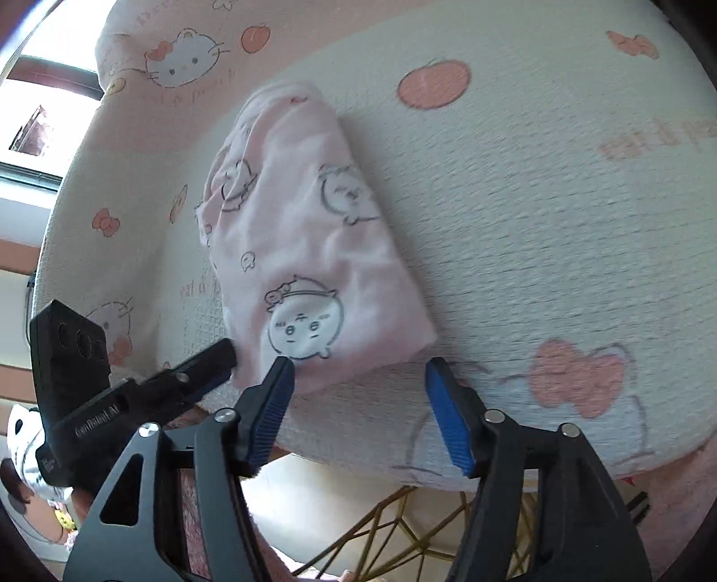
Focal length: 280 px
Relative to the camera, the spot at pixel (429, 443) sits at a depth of 124mm.
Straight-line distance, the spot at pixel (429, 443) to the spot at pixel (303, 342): 82mm.
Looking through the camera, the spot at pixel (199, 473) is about 49mm away.
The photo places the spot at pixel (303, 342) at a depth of 114mm.
